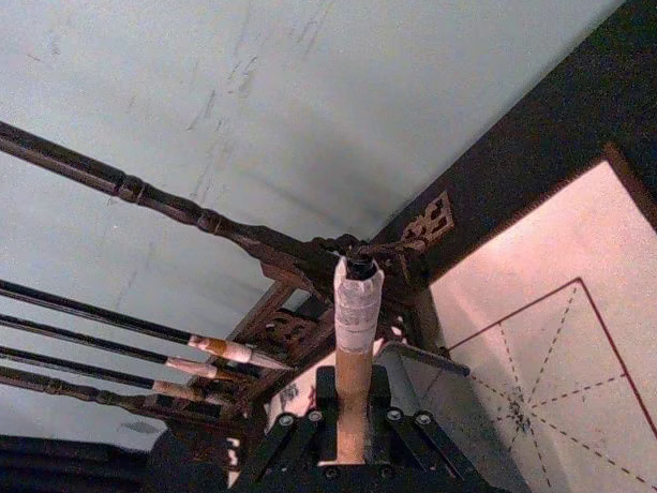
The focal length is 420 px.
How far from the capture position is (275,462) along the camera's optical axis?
0.423 feet

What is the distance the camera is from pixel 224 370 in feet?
1.093

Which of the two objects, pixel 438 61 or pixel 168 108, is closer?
pixel 438 61

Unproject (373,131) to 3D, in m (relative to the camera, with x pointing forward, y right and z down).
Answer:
(0.318, 0.034, -0.087)

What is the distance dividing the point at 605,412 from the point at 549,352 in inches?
1.42

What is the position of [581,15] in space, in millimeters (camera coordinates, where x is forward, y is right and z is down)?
(256, 156, -143)

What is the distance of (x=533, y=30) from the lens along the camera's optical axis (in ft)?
0.860

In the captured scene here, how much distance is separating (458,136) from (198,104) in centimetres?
19.4

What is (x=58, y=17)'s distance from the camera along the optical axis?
9.91 inches

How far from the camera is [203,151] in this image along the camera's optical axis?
0.330 metres

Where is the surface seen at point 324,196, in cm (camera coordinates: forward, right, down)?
(36.9, -0.4, -4.4)

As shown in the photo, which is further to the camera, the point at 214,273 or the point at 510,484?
the point at 214,273

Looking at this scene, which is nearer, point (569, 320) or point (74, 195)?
point (569, 320)

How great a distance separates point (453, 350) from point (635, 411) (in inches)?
4.08

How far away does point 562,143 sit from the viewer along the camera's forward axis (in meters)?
0.246

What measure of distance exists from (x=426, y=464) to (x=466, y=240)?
18.4cm

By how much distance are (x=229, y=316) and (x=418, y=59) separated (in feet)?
1.209

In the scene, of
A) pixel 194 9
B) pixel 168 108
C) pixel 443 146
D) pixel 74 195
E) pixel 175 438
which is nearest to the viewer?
pixel 194 9

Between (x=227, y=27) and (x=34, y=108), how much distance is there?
0.513 feet

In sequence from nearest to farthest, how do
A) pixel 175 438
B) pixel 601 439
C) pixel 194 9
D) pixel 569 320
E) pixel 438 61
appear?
1. pixel 601 439
2. pixel 569 320
3. pixel 194 9
4. pixel 438 61
5. pixel 175 438

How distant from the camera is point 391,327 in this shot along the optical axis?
26.2 centimetres

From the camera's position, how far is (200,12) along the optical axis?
0.824 feet

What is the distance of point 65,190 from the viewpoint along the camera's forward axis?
357mm
